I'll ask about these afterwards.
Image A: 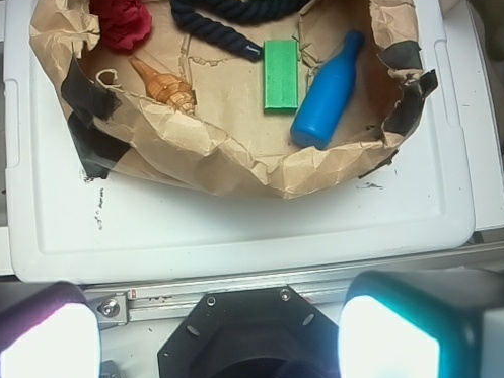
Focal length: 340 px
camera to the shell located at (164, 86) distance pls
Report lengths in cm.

25.8

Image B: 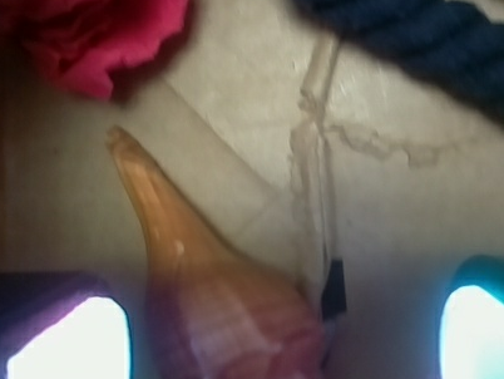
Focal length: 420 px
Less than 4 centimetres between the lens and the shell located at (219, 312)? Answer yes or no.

no

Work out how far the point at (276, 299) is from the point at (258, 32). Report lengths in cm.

6.2

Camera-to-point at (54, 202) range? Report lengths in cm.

11.5

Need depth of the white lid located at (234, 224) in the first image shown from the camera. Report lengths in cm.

28.7

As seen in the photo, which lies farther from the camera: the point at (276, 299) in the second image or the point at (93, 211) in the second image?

point at (93, 211) in the second image

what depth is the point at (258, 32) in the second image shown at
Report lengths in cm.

9.9

